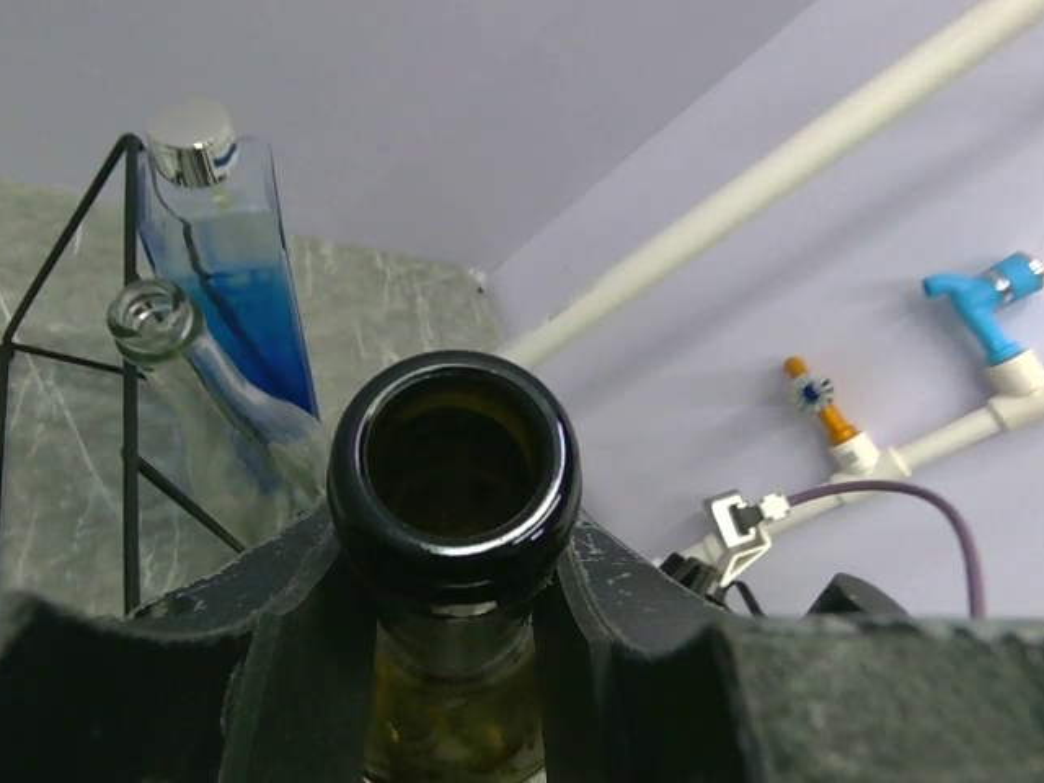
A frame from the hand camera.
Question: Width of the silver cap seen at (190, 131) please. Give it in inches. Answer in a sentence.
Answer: I'd estimate 1.3 inches.

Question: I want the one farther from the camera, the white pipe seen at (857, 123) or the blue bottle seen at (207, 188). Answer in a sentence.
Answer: I'd go with the white pipe.

